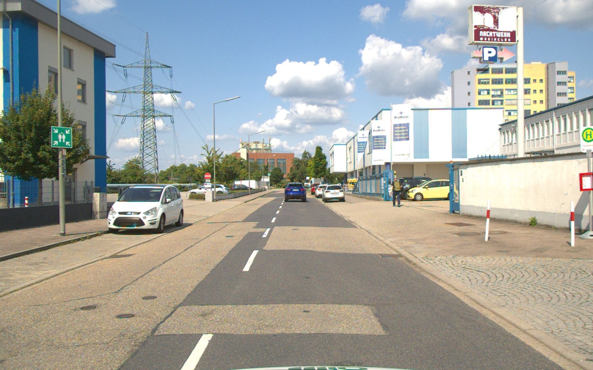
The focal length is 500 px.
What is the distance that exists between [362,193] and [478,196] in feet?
100

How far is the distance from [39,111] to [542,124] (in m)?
46.1

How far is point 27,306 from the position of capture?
702 cm

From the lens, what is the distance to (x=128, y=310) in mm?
6475

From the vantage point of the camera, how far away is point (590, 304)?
6.54 m

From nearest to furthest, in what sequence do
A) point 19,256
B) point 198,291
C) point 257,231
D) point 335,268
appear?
1. point 198,291
2. point 335,268
3. point 19,256
4. point 257,231

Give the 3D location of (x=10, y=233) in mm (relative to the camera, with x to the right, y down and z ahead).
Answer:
(-9393, 1583, 16134)

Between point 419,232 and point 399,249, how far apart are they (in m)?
3.54

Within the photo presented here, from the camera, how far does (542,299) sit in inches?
274

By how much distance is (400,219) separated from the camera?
20907 mm

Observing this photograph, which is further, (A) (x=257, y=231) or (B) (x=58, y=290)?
(A) (x=257, y=231)

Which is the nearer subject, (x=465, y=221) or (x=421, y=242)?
(x=421, y=242)

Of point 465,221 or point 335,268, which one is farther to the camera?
point 465,221

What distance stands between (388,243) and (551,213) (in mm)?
4924

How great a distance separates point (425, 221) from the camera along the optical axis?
18.9 metres

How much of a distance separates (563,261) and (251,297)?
247 inches

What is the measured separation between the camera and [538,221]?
15.1 metres

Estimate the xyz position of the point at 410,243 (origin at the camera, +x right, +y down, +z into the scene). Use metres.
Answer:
(2.94, 1.58, 13.38)

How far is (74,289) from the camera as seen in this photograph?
8.06 meters

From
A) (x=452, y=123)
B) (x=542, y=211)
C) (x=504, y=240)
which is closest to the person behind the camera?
(x=504, y=240)

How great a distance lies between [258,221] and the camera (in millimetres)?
22774

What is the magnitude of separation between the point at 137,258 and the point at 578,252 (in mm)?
9725

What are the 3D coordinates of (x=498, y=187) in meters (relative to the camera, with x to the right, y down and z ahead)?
(6.86, 0.18, 17.33)
